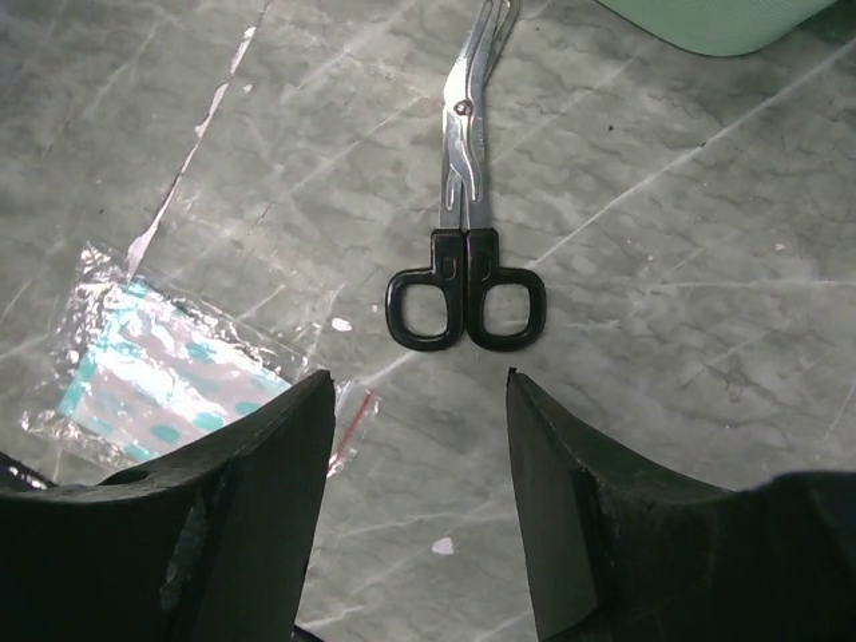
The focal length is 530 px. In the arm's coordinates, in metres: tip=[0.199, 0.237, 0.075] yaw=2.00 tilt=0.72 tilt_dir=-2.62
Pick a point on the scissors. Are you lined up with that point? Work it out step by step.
Scissors: pixel (464, 270)
Spot straight below the gripper: (439, 340)
Gap right in the picture ≈ 0.009 m
Gap up in the picture ≈ 0.028 m
Picture right, in the arm's axes = (cos(yaw), sin(yaw)) = (cos(2.00), sin(2.00)) = (-0.416, 0.909)
Picture up, in the arm's axes = (-sin(yaw), cos(yaw)) = (-0.909, -0.416)
Move = gap right * picture right + gap up * picture up = 0.009 * (-0.416, 0.909) + 0.028 * (-0.909, -0.416) = (-0.029, -0.003) m
Goal = tip + move = (0.199, 0.237) + (-0.029, -0.003) = (0.170, 0.234) m
Distance to move = sqrt((-0.029)^2 + (-0.003)^2) = 0.029 m
Lined up (within 0.02 m)? 0.029 >= 0.02, so no
